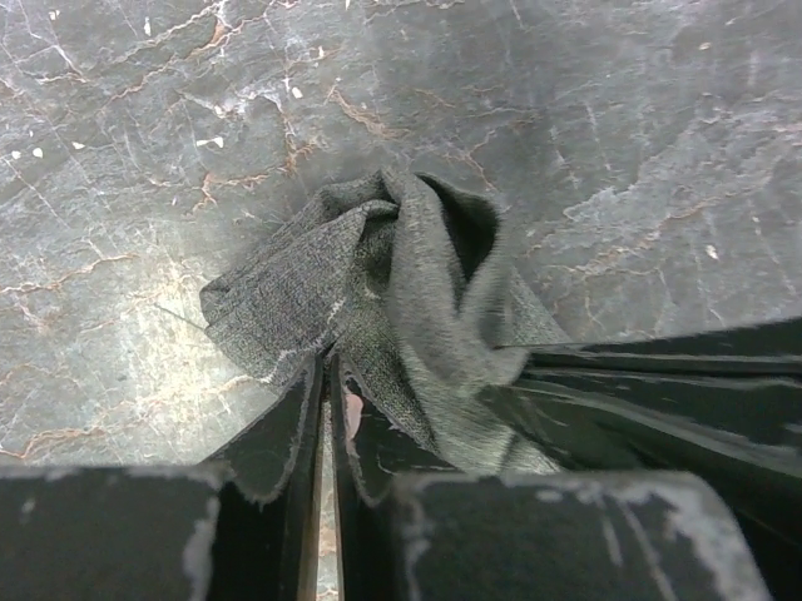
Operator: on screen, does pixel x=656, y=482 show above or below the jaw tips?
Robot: Below.
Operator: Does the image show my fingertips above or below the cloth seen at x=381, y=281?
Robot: Below.
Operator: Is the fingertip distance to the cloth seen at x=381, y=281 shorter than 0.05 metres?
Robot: Yes.
